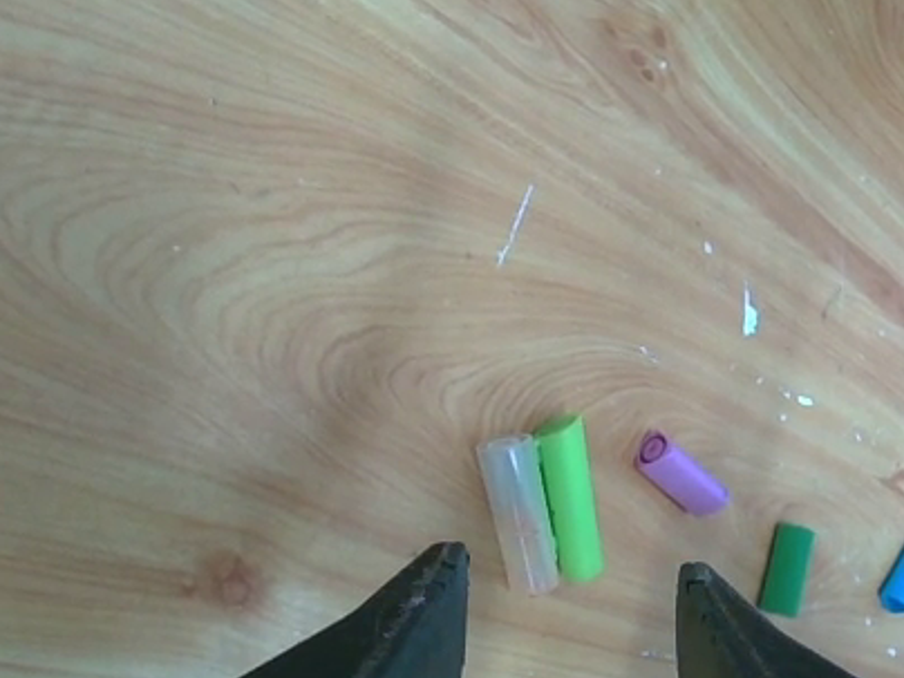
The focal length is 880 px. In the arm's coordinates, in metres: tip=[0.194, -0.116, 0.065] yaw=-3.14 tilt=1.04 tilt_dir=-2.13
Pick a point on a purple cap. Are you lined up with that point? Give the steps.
Purple cap: pixel (665, 466)
Going straight down, the gripper lands at: (386, 535)
Offset right in the image ≈ 0.081 m
Offset up in the image ≈ 0.015 m
Image right, in the arm's axes = (cos(yaw), sin(yaw)) = (cos(-3.14), sin(-3.14)) = (-1.000, -0.002)
Image up, in the arm's axes = (-sin(yaw), cos(yaw)) = (0.002, -1.000)
Move = offset right * image right + offset up * image up = 0.081 * (-1.000, -0.002) + 0.015 * (0.002, -1.000) = (-0.081, -0.015) m
New position = tip + move = (0.194, -0.116) + (-0.081, -0.015) = (0.113, -0.131) m
Length of the move = sqrt((-0.081)^2 + (-0.015)^2) = 0.082 m
Lined up (within 0.02 m)? 0.082 >= 0.02, so no
